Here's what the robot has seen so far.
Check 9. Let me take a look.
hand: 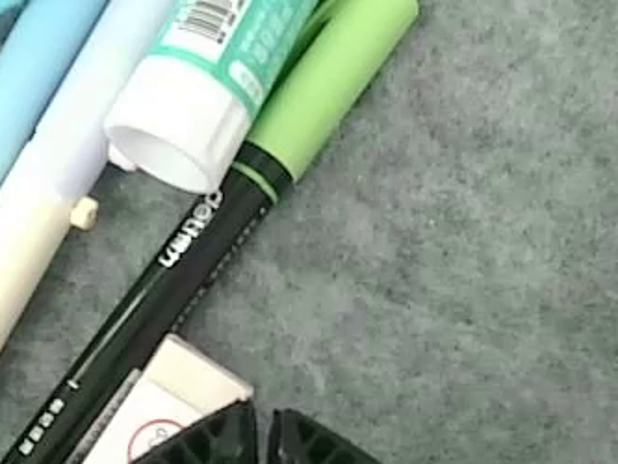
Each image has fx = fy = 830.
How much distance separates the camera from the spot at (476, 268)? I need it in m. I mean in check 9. 0.146
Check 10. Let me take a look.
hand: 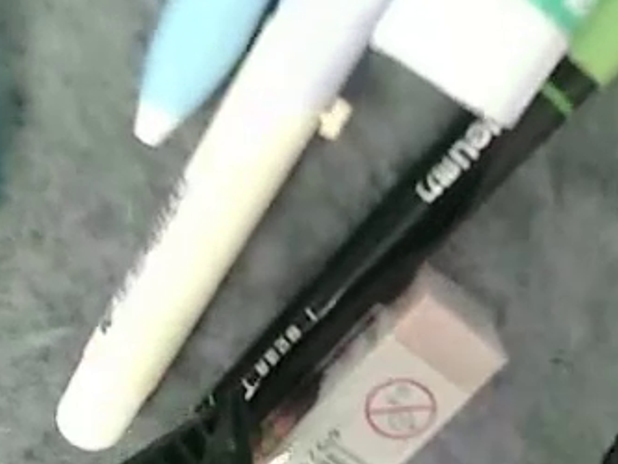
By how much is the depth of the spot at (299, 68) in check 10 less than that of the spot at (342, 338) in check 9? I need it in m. 0.035
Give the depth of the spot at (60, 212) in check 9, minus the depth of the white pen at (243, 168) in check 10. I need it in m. 0.023
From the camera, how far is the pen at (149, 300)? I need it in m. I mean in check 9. 0.132
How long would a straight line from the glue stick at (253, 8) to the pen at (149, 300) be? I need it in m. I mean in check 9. 0.048
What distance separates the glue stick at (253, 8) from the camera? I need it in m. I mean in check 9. 0.131
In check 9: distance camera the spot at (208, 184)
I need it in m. 0.132
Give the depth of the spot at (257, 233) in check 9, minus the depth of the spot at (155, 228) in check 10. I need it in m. 0.026
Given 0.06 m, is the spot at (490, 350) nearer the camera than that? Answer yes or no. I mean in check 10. No
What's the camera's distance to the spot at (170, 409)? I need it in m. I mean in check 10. 0.134
